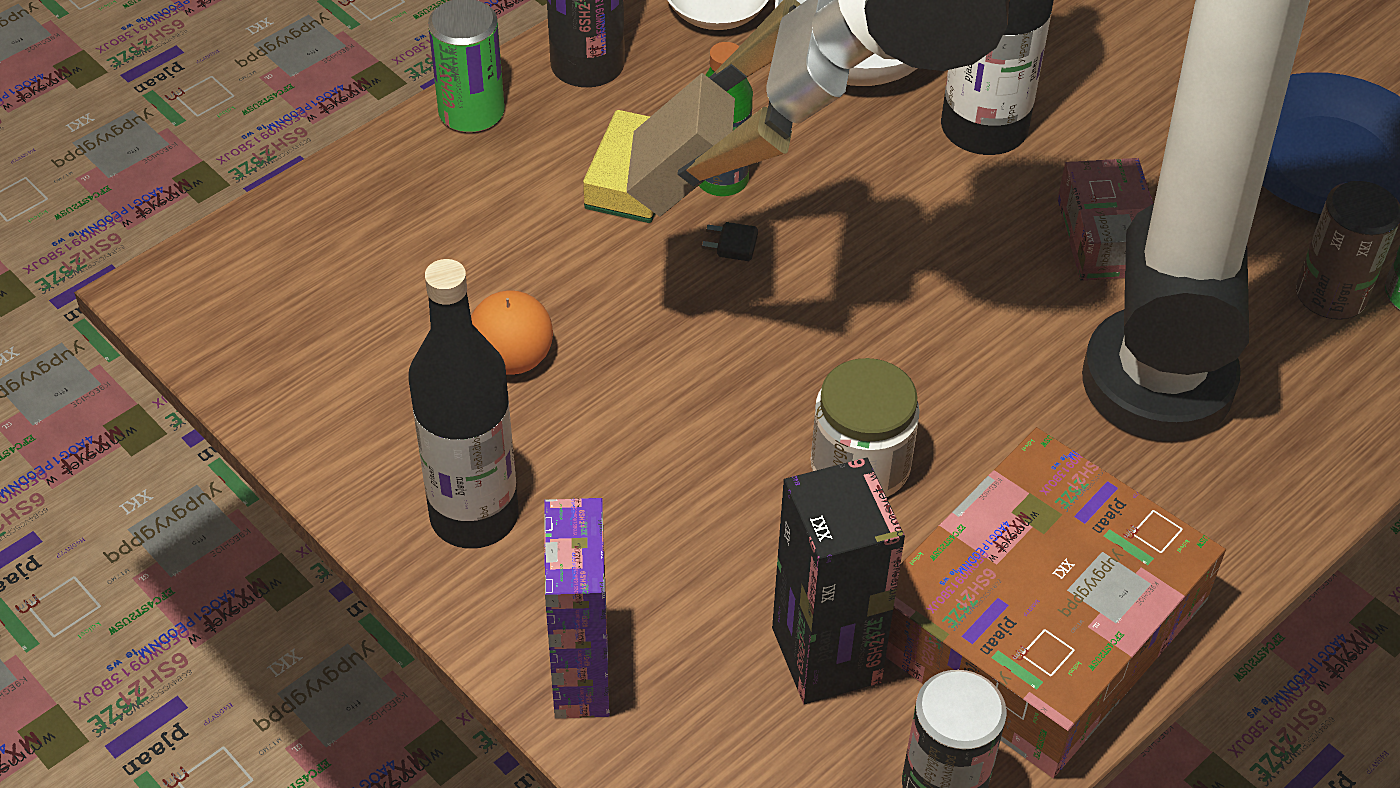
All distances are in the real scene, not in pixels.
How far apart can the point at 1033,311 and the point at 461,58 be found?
59.0cm

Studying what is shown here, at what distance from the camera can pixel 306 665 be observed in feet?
8.48

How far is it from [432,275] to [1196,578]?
64.4 centimetres

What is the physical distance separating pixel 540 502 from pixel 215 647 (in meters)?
0.99

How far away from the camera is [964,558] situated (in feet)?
5.39

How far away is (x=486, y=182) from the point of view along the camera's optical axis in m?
2.00

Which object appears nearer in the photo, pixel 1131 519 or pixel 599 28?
pixel 1131 519

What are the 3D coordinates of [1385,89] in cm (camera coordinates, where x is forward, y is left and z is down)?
(207.1, -68.8, -30.5)

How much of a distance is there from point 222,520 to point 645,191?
4.017ft

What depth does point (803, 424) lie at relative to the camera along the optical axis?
5.976 ft

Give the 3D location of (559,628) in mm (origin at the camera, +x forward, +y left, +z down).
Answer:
(1529, 104, 174)

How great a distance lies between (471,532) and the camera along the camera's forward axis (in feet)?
5.63

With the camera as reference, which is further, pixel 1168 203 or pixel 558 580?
pixel 1168 203

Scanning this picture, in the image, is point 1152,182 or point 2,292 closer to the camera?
point 1152,182

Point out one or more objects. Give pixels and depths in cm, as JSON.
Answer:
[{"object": "jar", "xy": [867, 420], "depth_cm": 169.9}, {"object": "box", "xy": [836, 579], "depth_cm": 151.3}]

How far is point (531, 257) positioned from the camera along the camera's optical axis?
1942mm

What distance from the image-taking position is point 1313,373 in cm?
186.7

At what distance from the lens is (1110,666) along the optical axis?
1.58 meters
